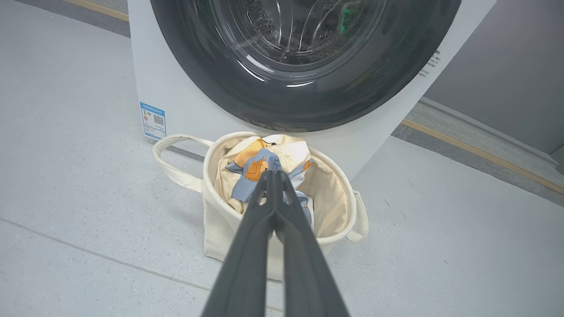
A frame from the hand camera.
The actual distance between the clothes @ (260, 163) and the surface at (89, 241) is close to 39 centimetres.
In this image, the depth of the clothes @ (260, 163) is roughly 40 centimetres.
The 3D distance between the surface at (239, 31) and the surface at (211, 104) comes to 18 centimetres.
